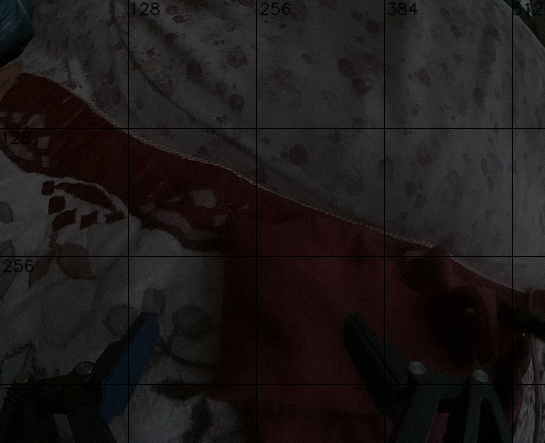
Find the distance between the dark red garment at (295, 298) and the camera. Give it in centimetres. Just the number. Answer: 14.9
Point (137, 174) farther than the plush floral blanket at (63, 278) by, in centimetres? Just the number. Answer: 11.0
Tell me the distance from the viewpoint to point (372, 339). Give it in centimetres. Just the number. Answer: 8.8
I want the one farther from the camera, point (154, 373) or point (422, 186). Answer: point (422, 186)
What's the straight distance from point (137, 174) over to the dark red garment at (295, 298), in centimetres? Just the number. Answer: 22.7
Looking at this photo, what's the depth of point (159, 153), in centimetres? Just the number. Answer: 28.6
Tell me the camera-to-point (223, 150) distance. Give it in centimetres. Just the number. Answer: 29.8
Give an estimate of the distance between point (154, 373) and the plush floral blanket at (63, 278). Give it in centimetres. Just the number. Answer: 11.3
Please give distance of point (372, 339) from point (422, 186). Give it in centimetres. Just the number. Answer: 27.5
